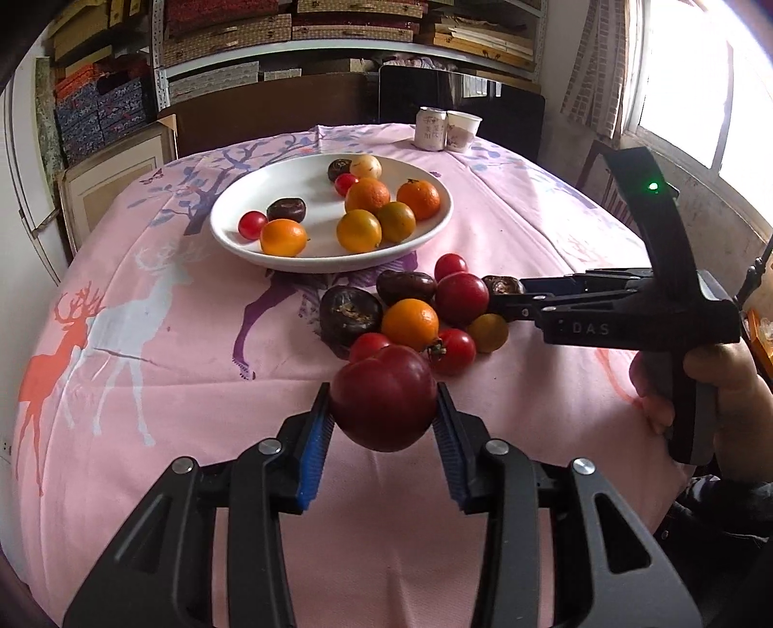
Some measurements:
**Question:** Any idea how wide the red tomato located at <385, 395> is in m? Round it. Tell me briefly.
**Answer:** Just about 0.04 meters.

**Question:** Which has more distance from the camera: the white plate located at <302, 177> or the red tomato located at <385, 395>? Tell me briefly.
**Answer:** My answer is the white plate.

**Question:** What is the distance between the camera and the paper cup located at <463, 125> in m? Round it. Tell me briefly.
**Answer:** Roughly 0.49 meters.

